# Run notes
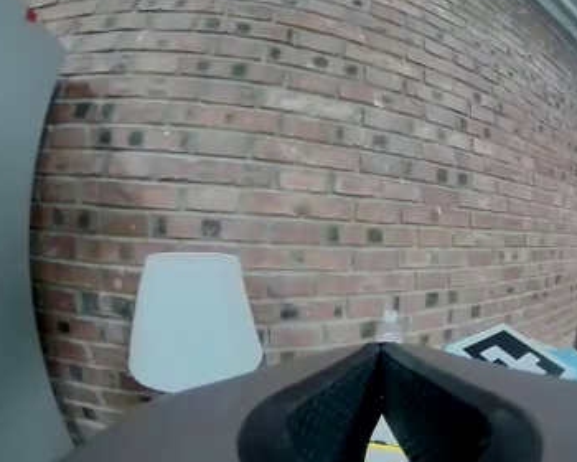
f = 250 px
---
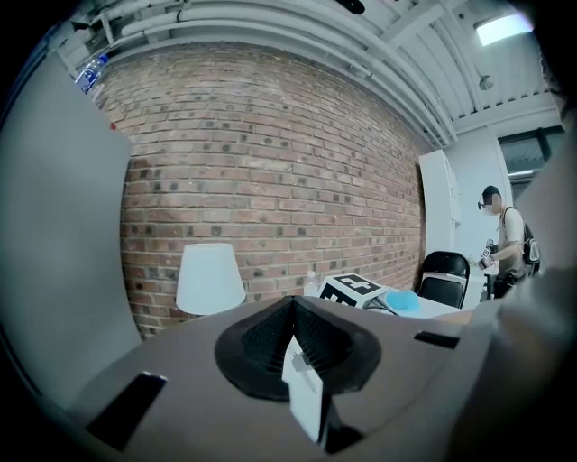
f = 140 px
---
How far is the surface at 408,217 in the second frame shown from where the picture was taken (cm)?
Roughly 94.2 cm.
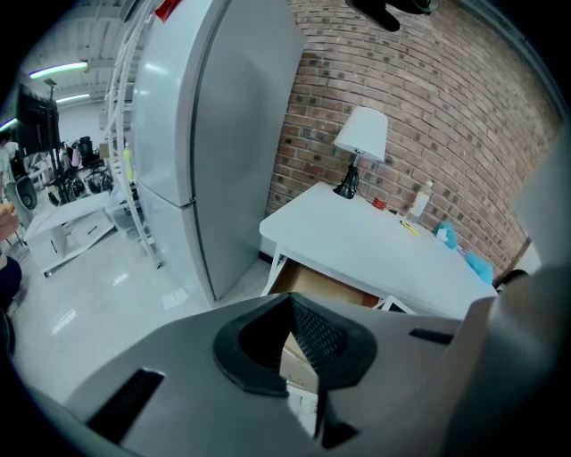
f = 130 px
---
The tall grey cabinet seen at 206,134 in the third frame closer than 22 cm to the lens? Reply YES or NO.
NO
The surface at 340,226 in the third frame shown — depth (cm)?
The surface at 340,226 in the third frame shown sits about 32.0 cm away.
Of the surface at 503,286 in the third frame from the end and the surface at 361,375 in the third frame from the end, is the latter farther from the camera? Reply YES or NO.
NO
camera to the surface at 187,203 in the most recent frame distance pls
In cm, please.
32.6 cm.
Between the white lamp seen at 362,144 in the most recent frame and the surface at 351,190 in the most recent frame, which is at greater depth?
My answer is the surface at 351,190 in the most recent frame.
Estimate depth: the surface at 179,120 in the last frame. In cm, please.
Close to 20.2 cm.
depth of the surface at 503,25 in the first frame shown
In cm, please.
It's about 56.7 cm away.
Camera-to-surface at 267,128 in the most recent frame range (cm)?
Maybe 51.4 cm.
